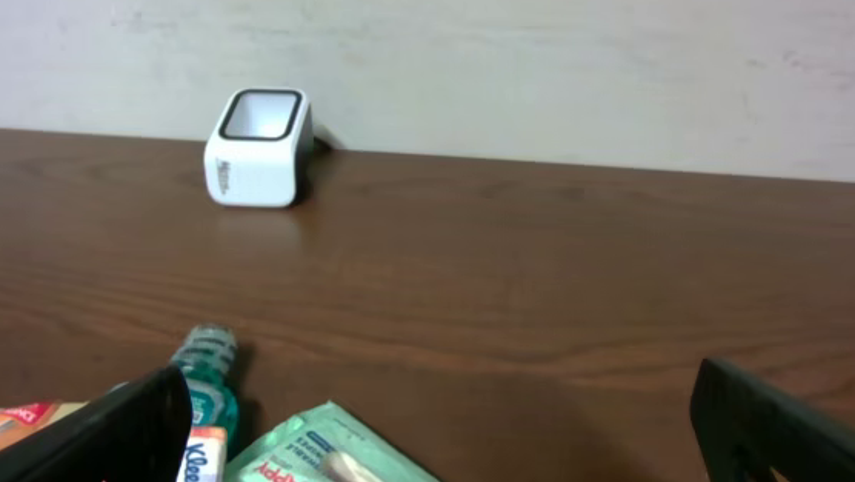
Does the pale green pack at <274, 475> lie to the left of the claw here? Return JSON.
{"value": true}
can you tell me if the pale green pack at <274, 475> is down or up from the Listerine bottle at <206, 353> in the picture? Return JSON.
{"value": "down"}
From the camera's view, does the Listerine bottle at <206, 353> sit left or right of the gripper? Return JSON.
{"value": "left"}
